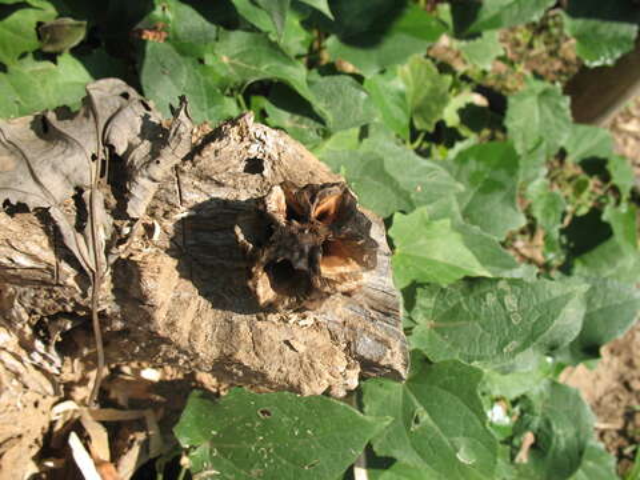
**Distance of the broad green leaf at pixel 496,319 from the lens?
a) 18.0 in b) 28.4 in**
a

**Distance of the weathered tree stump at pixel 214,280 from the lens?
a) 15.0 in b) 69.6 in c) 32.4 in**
a

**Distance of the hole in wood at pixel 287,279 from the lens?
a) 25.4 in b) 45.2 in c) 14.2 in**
c

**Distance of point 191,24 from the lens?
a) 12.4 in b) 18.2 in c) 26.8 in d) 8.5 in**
b

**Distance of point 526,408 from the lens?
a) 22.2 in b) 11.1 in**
a

